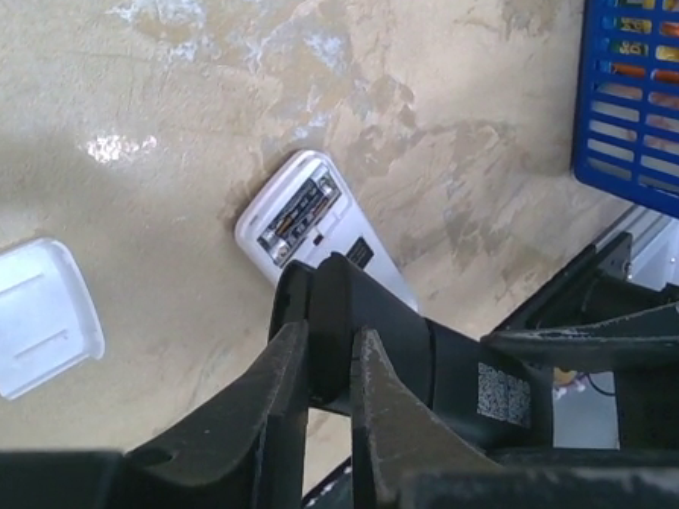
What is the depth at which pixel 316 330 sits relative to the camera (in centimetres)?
14.8

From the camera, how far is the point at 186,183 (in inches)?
8.94

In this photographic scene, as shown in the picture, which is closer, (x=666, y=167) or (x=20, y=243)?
(x=20, y=243)

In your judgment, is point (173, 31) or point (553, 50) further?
point (553, 50)

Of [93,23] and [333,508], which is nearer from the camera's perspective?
[93,23]

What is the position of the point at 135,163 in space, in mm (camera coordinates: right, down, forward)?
(-72, -32, 210)

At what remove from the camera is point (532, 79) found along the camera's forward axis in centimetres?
38.9

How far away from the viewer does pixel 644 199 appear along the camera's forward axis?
0.43 meters

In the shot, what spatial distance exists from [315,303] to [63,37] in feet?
0.38

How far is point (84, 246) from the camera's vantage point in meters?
0.21

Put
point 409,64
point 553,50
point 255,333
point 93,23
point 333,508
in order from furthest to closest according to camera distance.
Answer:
point 553,50 → point 333,508 → point 409,64 → point 255,333 → point 93,23

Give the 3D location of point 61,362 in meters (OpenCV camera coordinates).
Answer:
(-0.097, 0.038, 0.211)

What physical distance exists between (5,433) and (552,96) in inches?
15.02

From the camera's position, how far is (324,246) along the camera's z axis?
0.27 metres

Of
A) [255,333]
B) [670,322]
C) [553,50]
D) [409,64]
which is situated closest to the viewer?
[670,322]

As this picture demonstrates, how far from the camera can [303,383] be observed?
0.12 metres

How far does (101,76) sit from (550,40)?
1.012 feet

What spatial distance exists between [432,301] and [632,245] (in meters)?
0.36

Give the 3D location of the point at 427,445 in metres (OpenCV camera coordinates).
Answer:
(0.011, 0.025, 0.077)

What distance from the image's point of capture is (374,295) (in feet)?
0.54

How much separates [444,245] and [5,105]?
0.26 metres

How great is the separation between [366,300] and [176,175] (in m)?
0.10

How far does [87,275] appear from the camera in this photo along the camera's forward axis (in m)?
0.21
